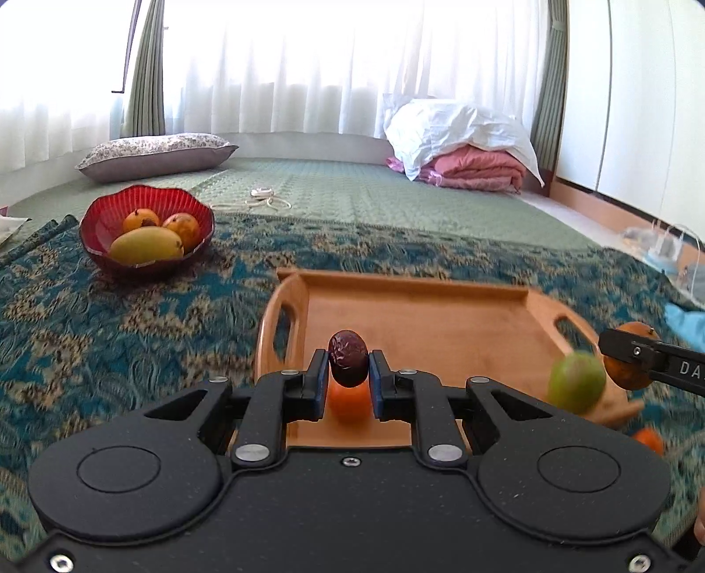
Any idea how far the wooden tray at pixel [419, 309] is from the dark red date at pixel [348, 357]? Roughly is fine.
Approx. 26 cm

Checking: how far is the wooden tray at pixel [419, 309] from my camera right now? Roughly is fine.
Approx. 38 cm

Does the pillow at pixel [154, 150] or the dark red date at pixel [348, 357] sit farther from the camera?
The pillow

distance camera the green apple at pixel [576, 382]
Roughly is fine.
Approx. 22 cm

